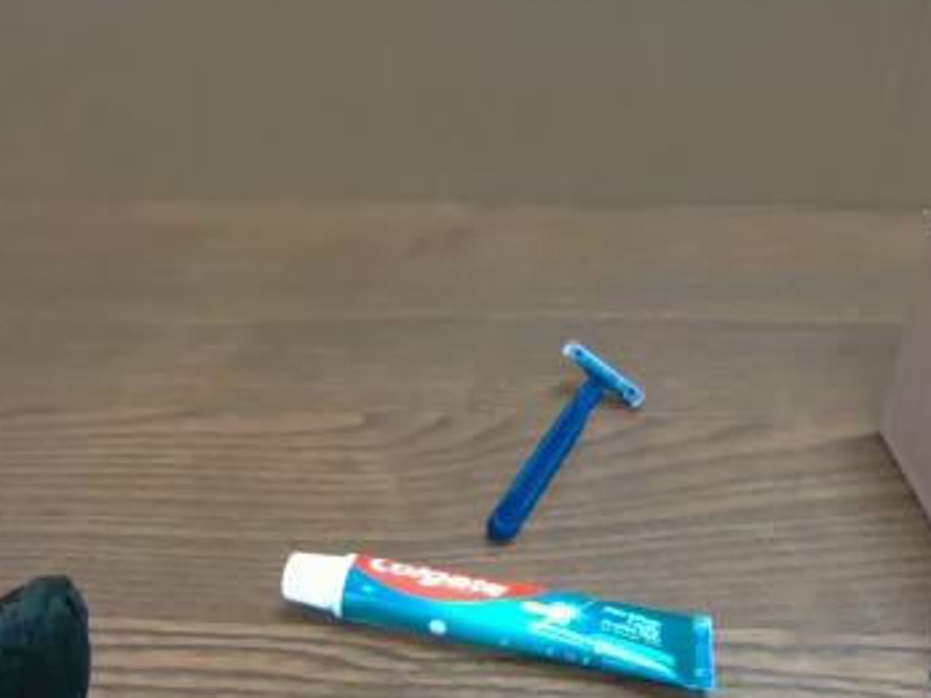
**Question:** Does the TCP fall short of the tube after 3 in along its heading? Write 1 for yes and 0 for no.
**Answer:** 1

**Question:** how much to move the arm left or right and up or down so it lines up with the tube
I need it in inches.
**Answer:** Right 0.5 in / down 5.5 in.

